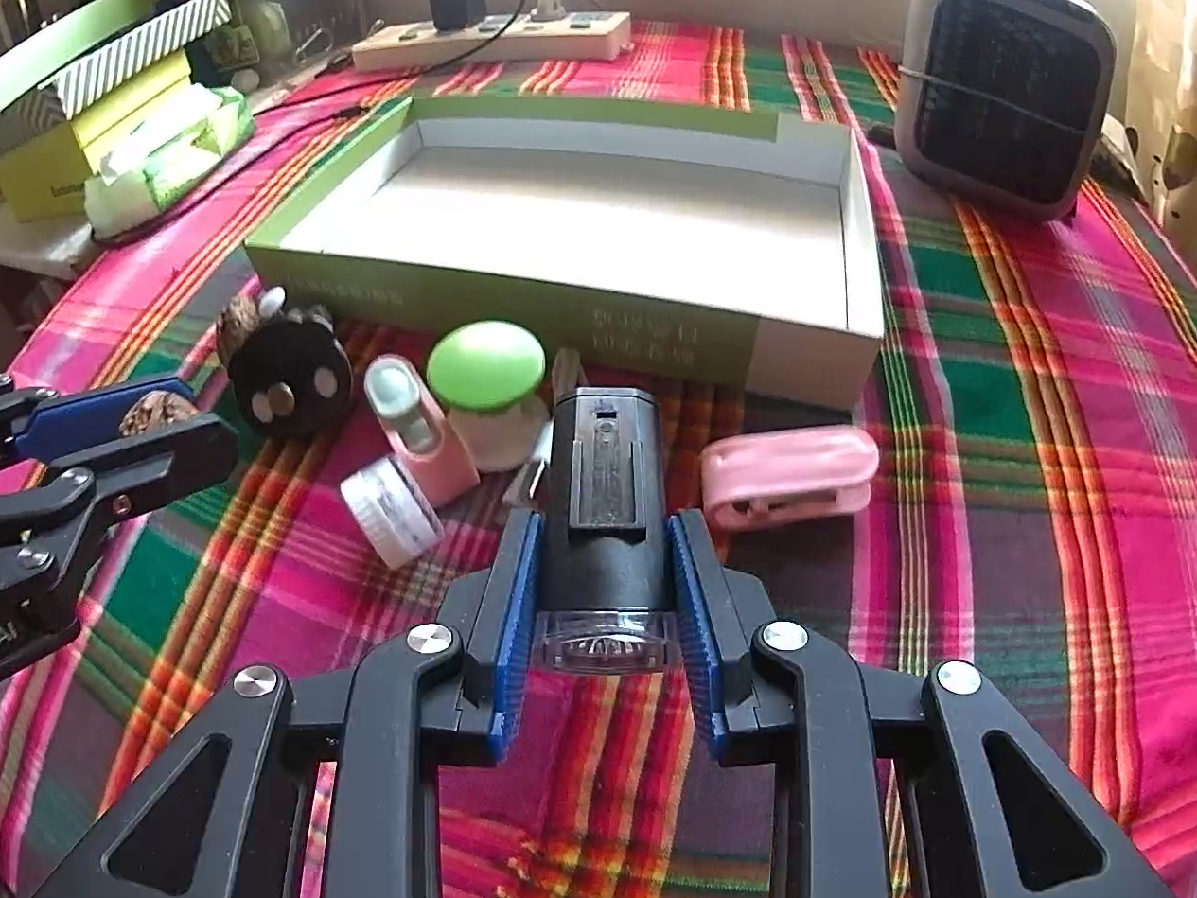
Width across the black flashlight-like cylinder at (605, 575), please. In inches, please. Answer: 1 inch
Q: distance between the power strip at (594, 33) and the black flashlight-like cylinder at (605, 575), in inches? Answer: 17 inches
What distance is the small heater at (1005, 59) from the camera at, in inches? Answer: 8 inches
